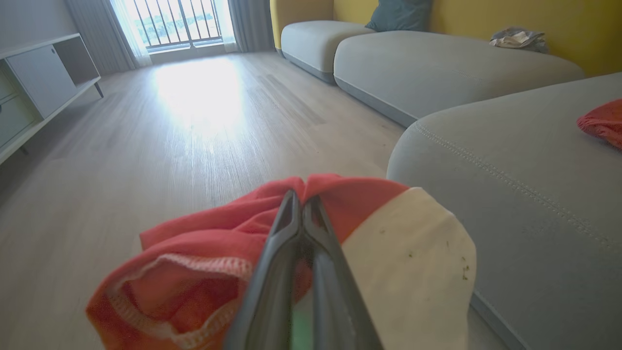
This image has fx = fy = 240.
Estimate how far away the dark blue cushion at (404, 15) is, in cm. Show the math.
Physical span ≈ 39.6 cm
Edge pixels: (371, 15), (429, 15)
Apparent span = 429 − 371 = 58 px
Depth = focal length × physical span / apparent span = 240 × 39.6 / 58 = 163.9 cm
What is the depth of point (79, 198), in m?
0.909
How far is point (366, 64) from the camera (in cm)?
127.5
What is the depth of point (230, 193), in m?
0.876
